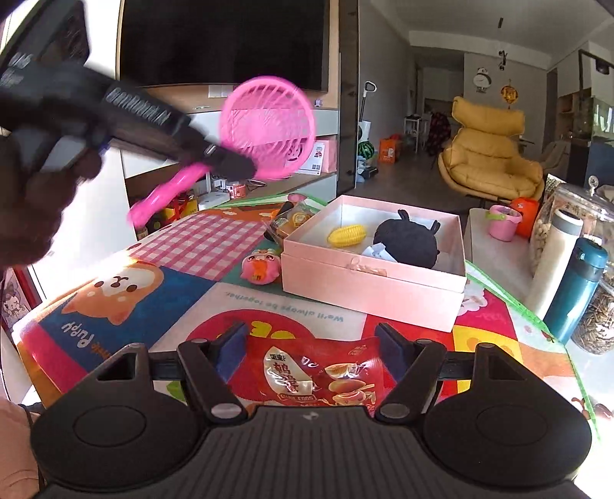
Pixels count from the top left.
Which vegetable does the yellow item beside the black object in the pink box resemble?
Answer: Corn
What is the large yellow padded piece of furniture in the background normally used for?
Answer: Sitting and resting
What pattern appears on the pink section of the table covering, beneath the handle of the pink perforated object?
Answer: It has a pink and white checked pattern.
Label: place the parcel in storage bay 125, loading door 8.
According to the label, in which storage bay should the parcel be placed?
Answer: Storage bay 125
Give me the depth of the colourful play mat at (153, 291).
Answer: The camera depth at the colourful play mat at (153, 291) is 334 mm.
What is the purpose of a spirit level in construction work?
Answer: It shows whether a surface is truly horizontal or vertical.
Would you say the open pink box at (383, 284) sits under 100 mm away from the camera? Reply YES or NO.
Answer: NO
